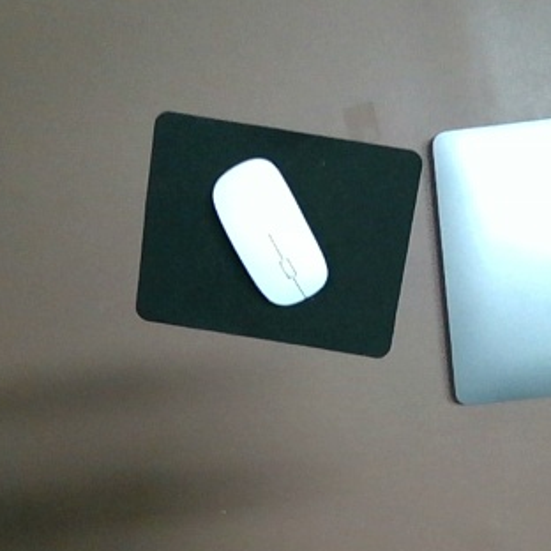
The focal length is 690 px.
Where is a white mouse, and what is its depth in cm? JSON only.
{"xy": [255, 202], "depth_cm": 51.0}
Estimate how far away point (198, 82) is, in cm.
51.6
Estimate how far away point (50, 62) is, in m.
0.516
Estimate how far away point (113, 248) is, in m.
0.542
